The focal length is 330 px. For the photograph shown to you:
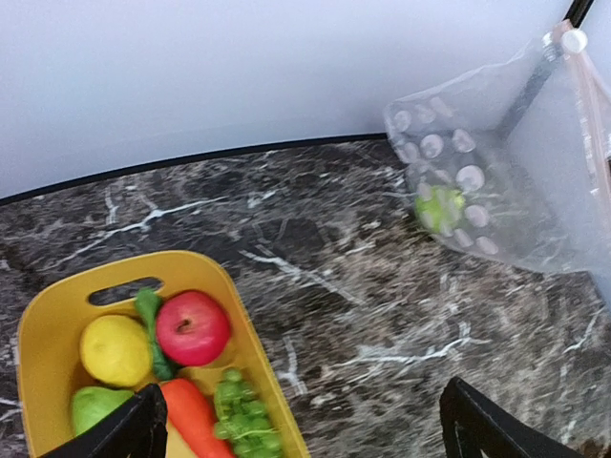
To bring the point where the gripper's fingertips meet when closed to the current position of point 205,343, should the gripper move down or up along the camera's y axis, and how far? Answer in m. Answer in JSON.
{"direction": "down", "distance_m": 0.051}

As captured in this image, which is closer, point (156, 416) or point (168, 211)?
point (156, 416)

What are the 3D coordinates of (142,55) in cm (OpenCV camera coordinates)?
(-19.6, -22.1, 34.4)

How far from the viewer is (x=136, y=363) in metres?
0.265

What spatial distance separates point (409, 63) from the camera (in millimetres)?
480

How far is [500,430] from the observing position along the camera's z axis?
0.058 meters

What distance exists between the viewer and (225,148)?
0.521 meters

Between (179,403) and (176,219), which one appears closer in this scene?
(179,403)

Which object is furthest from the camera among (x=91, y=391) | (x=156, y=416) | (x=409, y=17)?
(x=409, y=17)

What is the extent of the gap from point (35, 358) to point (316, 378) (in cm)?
28.8

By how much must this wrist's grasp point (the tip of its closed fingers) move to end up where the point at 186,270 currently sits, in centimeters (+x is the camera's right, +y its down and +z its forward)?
(-10.6, -1.7, 20.0)

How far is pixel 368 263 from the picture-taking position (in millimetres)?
428

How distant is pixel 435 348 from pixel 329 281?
16.4 centimetres

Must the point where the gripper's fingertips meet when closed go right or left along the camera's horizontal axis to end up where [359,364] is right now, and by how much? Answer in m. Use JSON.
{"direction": "right", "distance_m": 0.069}

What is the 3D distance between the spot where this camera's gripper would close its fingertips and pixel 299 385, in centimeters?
26.6

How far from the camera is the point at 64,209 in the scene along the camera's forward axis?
0.403 metres

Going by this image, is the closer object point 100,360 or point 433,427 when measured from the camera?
point 100,360

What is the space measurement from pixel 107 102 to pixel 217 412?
41.0 centimetres

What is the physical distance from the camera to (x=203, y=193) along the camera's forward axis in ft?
1.484

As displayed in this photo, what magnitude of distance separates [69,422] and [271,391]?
20.0 centimetres

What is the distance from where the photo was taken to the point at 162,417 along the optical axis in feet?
0.293

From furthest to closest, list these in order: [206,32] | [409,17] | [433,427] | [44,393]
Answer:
[409,17] > [206,32] > [433,427] > [44,393]

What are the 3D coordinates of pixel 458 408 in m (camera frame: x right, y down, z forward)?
(0.048, 0.053, 0.079)

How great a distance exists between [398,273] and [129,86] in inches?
17.45

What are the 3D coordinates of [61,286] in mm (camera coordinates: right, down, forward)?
(-210, 50, 237)

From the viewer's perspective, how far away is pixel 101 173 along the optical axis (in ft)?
1.516

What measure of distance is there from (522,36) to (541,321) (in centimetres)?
54.1
